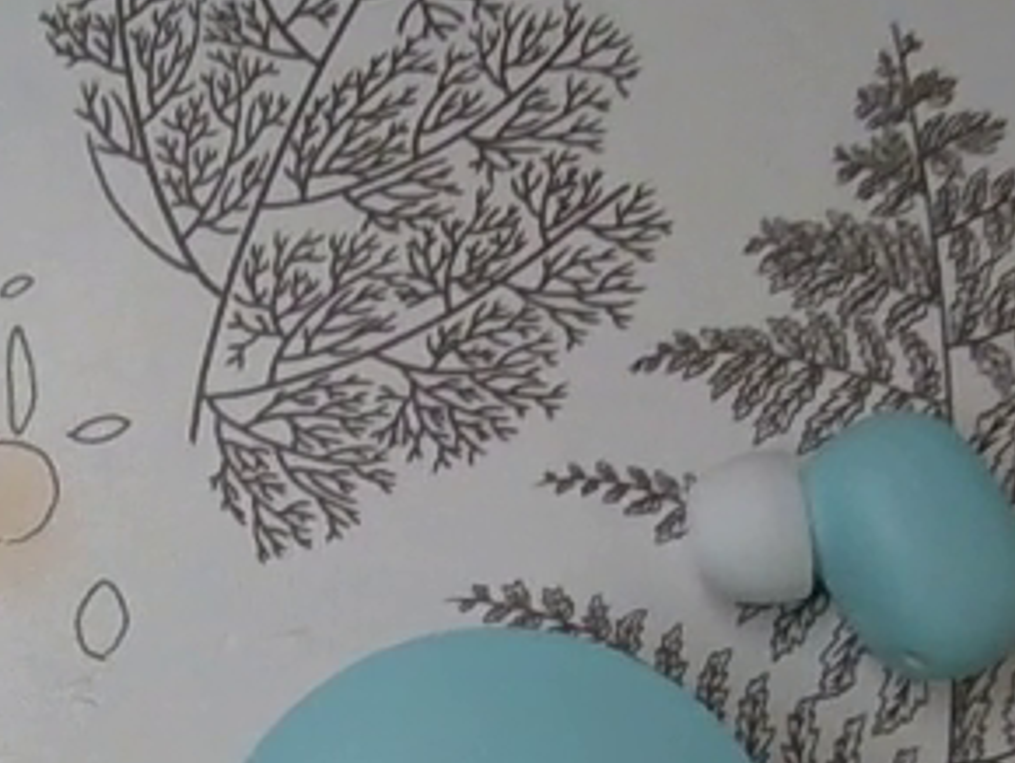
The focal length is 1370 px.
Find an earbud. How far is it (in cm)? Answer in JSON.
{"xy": [890, 516], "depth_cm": 10.3}
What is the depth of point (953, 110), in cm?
12.3
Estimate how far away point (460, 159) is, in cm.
12.1
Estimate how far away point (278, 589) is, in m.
0.114
